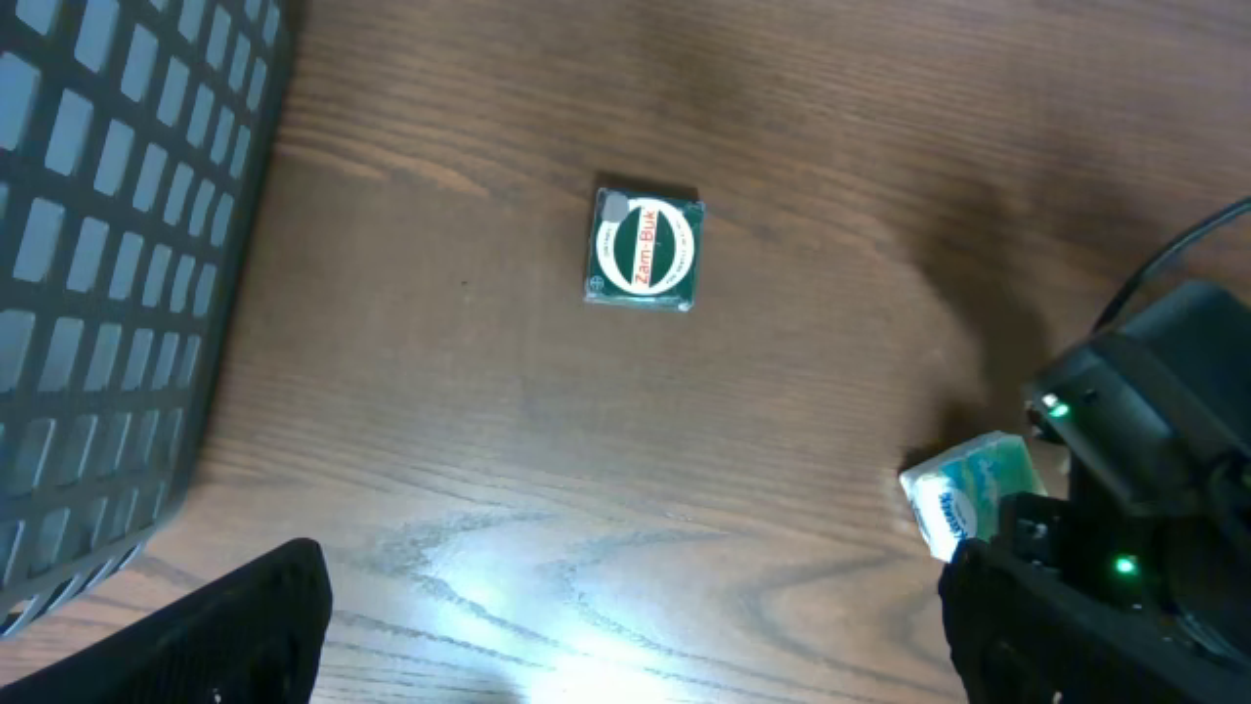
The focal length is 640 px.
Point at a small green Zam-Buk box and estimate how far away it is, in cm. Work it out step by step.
Position in the image: (649, 225)
Edge pixels: (637, 306), (651, 195)
Span in the image = √((651 - 637)² + (306 - 195)²) = 112 px
Real span ≈ 6.4 cm
Distance from the camera = focal length × real span / span in the image = 640 × 6.4 / 112 = 36.6 cm
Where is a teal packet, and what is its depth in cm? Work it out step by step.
Position in the image: (958, 485)
Edge pixels: (917, 520), (1030, 466)
Span in the image = √((1030 - 917)² + (520 - 466)²) = 125 px
Real span ≈ 7.3 cm
Distance from the camera = focal length × real span / span in the image = 640 × 7.3 / 125 = 37.4 cm
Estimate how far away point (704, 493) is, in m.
0.380
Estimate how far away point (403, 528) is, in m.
0.362
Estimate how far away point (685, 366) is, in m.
0.384
